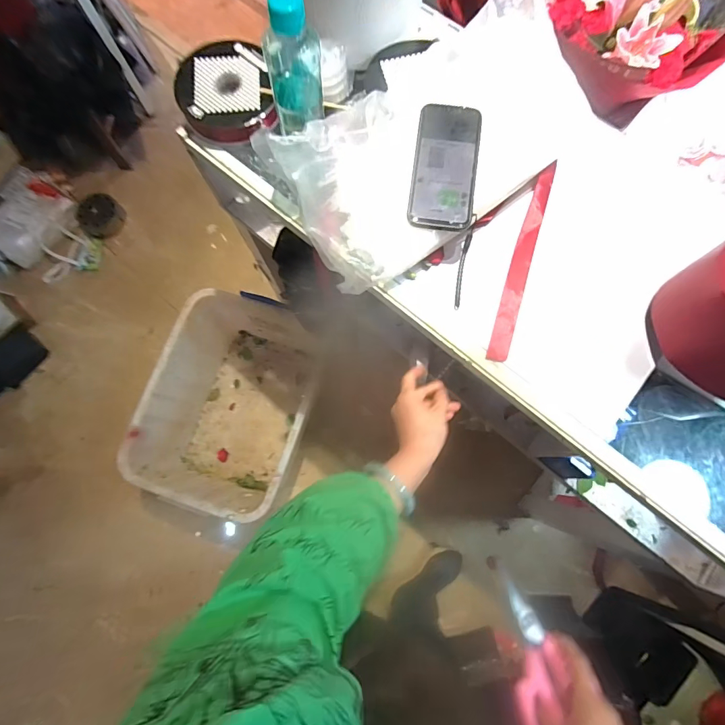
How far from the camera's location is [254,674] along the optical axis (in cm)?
22.6

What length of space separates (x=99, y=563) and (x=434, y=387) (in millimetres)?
1355

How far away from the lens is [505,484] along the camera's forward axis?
122.6 cm

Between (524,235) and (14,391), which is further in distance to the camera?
(14,391)

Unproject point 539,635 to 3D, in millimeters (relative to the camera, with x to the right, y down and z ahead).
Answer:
(193, 297, 446)

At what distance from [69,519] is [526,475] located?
141.5cm

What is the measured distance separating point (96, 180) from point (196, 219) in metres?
0.445

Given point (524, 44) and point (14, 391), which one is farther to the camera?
point (14, 391)

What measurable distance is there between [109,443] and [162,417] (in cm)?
39.4

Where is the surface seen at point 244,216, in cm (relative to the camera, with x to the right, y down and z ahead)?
(-21.4, -26.4, 74.1)

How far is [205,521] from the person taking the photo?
4.309ft

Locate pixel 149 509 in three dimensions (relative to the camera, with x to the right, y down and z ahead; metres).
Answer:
(-0.679, 0.468, 1.307)

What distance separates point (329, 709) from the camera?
0.215 metres

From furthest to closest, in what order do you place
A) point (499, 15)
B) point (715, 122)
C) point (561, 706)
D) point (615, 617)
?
point (615, 617)
point (715, 122)
point (499, 15)
point (561, 706)

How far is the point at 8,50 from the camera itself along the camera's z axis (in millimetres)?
1215

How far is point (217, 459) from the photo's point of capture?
1241 mm

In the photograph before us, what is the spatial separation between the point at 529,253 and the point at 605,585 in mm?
1141

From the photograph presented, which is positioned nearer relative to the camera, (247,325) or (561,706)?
(561,706)

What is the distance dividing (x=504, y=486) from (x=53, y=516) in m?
1.391

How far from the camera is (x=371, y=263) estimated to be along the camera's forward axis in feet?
1.665

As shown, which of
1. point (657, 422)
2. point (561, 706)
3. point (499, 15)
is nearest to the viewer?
point (561, 706)

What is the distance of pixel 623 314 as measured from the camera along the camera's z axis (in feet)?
1.797

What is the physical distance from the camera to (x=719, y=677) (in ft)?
3.146
